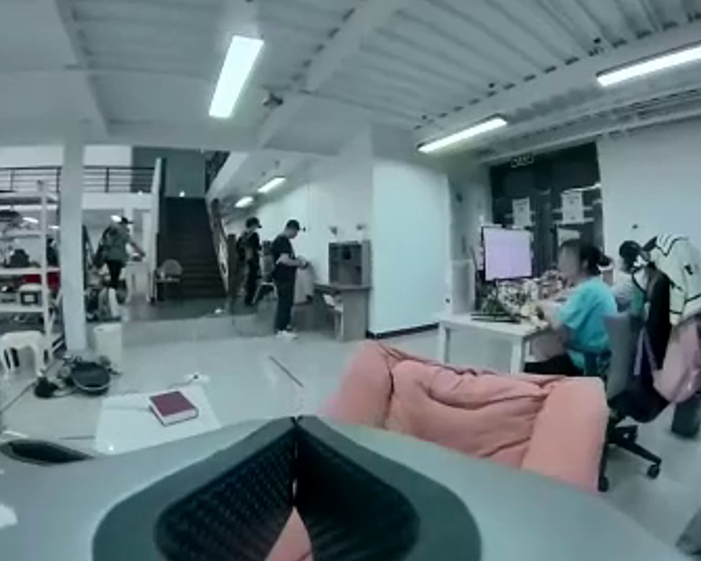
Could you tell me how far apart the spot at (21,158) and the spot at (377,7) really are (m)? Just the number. 4.43
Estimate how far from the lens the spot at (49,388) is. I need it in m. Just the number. 2.05
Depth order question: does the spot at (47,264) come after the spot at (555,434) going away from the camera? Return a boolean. true
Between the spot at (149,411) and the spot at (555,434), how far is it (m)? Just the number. 1.53
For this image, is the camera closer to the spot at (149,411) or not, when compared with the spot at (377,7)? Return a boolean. true
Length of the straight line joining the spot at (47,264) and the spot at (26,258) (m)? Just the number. 0.28
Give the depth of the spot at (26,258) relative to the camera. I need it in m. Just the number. 2.47
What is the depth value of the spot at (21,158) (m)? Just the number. 2.58
